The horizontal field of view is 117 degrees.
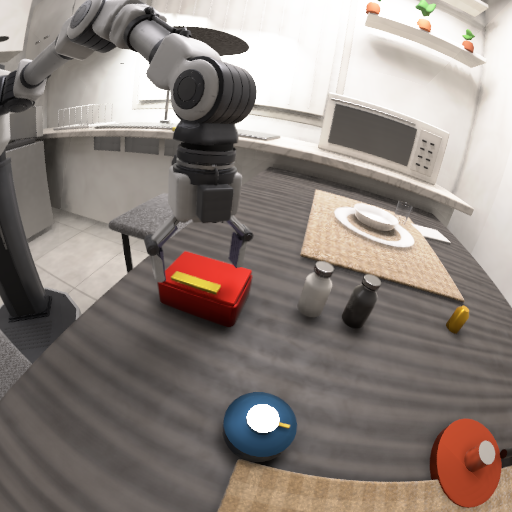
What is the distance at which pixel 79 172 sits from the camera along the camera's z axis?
182.0 cm

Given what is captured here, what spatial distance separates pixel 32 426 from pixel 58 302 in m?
1.004

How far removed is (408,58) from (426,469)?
2.310m

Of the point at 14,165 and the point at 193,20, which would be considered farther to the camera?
the point at 193,20

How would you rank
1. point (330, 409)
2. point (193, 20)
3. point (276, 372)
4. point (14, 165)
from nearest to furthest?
1. point (330, 409)
2. point (276, 372)
3. point (14, 165)
4. point (193, 20)

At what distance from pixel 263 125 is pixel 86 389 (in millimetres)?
2083

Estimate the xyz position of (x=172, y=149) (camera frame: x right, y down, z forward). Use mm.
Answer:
(-556, -709, 1511)

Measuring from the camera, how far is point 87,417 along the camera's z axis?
0.646 feet

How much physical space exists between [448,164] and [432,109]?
47.5 centimetres

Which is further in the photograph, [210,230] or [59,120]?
[59,120]

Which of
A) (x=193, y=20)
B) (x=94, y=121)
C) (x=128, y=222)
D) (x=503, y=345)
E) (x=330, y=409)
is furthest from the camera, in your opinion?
(x=94, y=121)

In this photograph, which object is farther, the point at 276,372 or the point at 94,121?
the point at 94,121

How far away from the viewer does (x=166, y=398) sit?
24.7 cm

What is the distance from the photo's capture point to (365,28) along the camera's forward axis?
48.94 inches

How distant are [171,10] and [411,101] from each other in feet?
7.373

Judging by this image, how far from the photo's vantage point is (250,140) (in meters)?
1.228

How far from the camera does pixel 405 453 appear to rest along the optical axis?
0.661 ft

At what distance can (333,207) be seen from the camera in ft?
2.905

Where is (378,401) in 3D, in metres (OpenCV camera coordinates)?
(0.165, 0.196, 0.271)

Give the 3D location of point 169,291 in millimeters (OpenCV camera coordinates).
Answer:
(-128, 52, 354)

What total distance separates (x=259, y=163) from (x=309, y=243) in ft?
3.181

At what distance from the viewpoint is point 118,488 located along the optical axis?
0.466 ft

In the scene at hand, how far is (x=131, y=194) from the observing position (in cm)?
177.4
